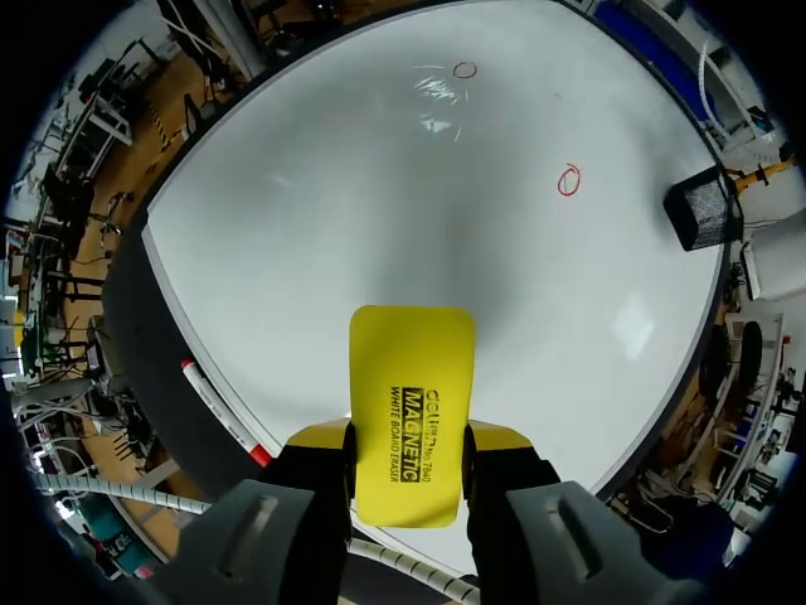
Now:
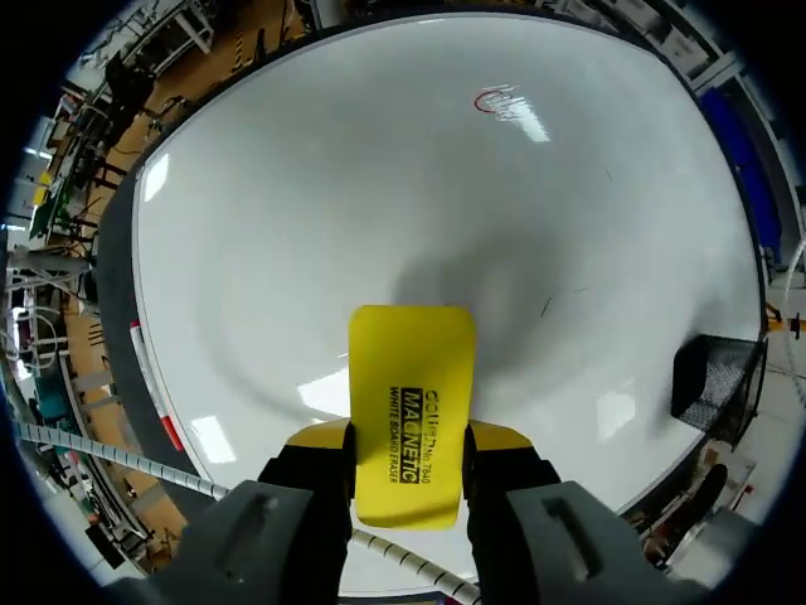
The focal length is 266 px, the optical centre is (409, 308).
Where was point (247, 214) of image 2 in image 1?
[309, 190]
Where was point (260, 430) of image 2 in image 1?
hidden
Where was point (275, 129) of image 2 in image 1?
[302, 125]
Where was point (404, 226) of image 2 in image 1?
[453, 158]
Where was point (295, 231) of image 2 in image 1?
[367, 185]
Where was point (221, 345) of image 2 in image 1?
[319, 315]
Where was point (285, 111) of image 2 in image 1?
[304, 111]
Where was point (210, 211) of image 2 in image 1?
[262, 203]
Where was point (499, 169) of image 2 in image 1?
[493, 111]
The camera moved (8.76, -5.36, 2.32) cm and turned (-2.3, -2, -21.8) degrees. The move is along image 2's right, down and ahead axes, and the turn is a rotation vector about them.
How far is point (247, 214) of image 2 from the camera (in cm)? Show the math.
Match in image 1: (309, 190)
Lens distortion: too large to triangulate
Depth ≈ 16.0 cm
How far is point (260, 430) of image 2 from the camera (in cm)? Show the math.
Match in image 1: hidden, so can't triangulate
Depth ≈ 16.3 cm
